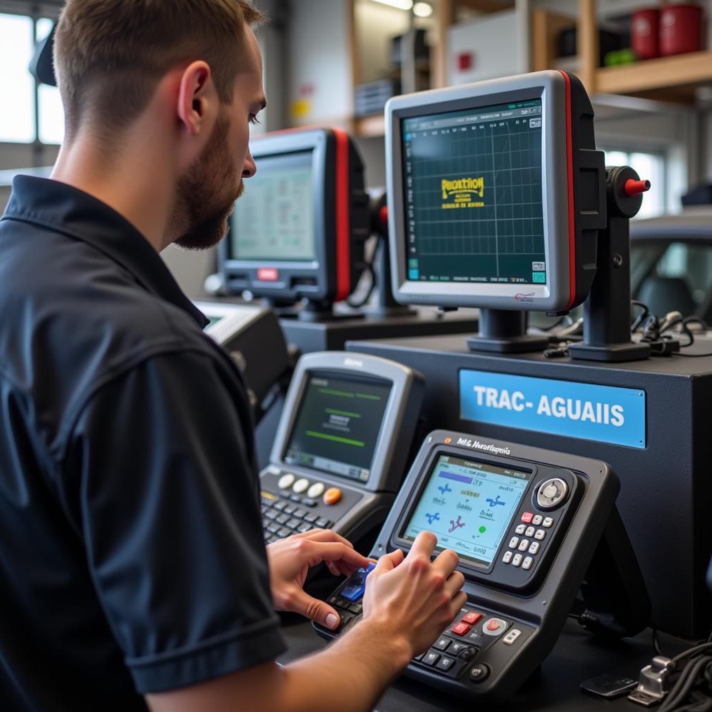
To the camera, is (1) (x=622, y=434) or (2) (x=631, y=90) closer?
(1) (x=622, y=434)

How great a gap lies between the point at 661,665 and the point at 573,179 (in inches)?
22.4

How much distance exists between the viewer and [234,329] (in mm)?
1704

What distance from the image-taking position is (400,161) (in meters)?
1.37

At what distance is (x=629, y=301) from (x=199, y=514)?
77 cm

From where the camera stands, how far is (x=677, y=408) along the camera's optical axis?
3.46ft

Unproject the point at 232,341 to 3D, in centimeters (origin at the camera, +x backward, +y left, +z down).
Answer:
(-167, 23, -3)

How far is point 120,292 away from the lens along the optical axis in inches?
28.2

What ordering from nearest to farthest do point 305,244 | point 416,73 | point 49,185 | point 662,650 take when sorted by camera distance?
point 49,185 < point 662,650 < point 305,244 < point 416,73

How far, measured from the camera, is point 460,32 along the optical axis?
4.87m

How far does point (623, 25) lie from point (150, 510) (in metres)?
4.29

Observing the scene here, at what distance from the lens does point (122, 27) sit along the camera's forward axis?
811mm

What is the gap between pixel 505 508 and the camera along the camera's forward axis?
1056 mm

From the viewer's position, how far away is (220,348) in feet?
2.51

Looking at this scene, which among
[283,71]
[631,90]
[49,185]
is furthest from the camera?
[283,71]

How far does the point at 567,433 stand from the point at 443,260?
12.6 inches

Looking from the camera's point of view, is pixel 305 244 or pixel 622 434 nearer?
pixel 622 434

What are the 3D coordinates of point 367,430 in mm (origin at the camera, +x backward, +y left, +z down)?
(-1377, -17, 112)

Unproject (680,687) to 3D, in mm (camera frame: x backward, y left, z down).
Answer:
(-889, -317, 323)

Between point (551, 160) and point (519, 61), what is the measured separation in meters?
3.70

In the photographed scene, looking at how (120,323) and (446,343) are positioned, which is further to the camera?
(446,343)

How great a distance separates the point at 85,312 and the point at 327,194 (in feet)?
3.63

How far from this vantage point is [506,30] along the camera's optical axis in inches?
182
